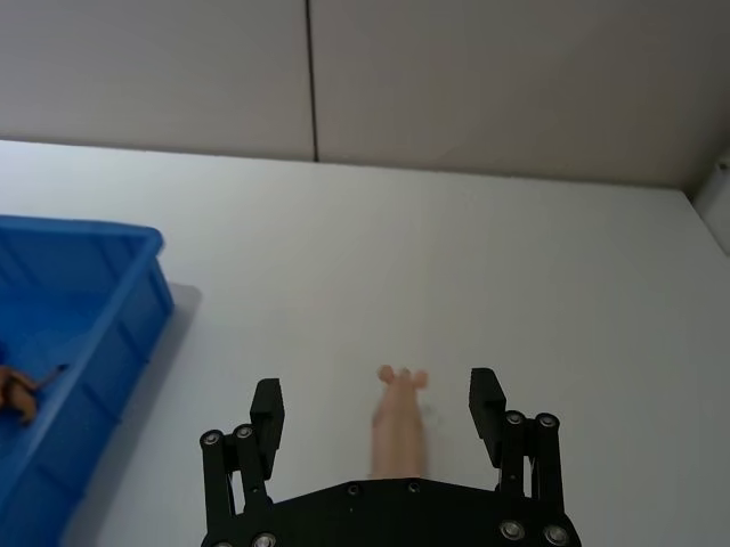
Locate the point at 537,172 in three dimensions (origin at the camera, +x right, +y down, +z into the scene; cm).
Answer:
(20.4, -11.8, 52.1)

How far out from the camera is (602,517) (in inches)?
10.23

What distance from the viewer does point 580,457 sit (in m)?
0.285

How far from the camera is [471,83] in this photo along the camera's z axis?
456mm

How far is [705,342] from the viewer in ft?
1.154

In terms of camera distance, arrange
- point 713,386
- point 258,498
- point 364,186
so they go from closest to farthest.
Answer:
point 258,498 < point 713,386 < point 364,186

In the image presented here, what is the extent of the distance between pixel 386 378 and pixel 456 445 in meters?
0.067

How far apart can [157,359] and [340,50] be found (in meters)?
0.334

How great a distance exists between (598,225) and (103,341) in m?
0.449

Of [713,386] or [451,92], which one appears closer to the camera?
[713,386]

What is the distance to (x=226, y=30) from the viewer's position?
0.441m

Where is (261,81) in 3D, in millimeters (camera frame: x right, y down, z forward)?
(-107, -205, 475)

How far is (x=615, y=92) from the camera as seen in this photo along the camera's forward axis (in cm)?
44.7

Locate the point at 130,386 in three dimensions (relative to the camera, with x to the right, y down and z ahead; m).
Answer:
(-0.161, 0.078, 0.310)

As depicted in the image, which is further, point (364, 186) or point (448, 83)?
point (364, 186)

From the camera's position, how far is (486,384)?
162mm

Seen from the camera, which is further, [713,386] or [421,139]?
[421,139]

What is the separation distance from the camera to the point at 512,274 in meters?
0.405

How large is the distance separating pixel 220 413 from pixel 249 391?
2.3 centimetres

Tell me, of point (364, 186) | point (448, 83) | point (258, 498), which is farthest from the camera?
point (364, 186)

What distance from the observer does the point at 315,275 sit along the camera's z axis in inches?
15.73

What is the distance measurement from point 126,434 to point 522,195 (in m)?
0.432

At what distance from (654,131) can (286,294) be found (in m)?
0.418
